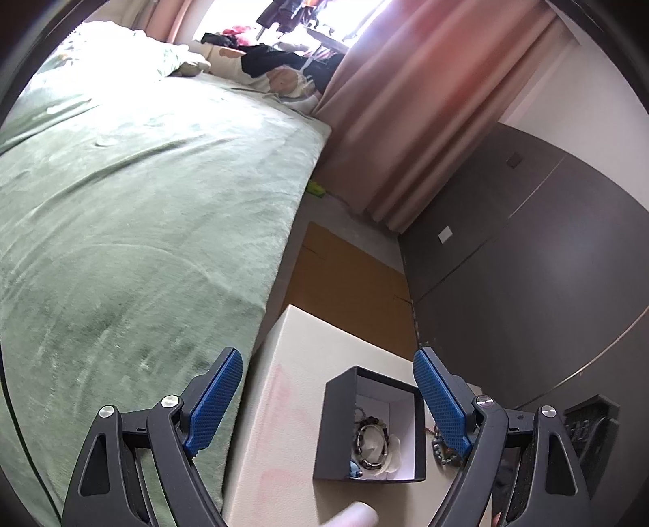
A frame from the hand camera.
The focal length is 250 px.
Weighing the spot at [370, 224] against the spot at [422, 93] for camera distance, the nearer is the spot at [422, 93].
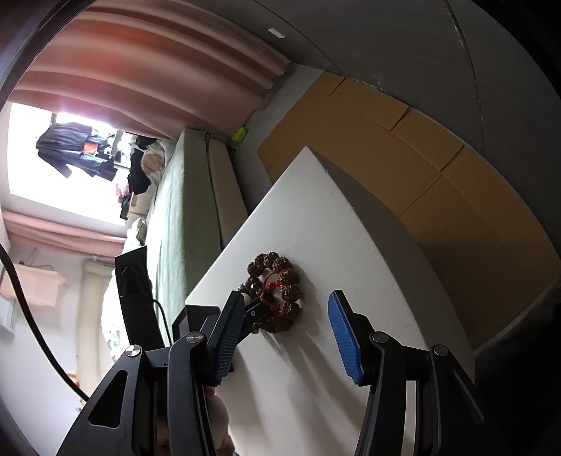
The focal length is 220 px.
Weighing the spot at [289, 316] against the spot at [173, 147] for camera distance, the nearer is the spot at [289, 316].
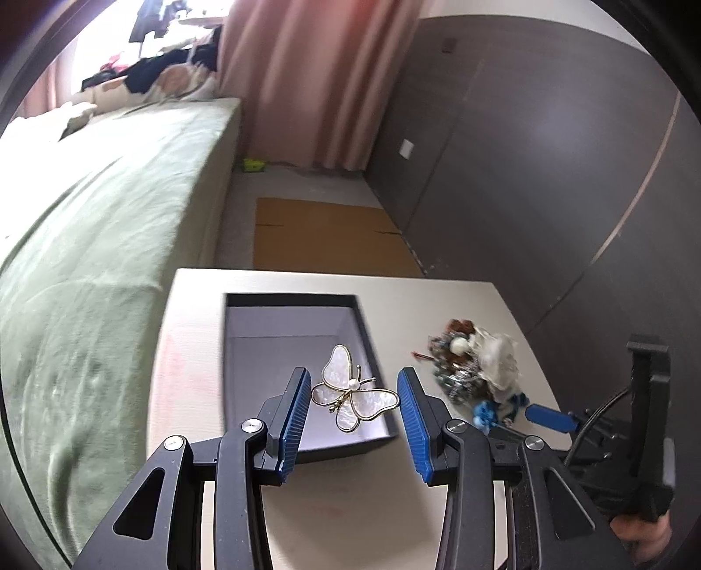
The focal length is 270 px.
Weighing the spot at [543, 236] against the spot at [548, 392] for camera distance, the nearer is the spot at [548, 392].
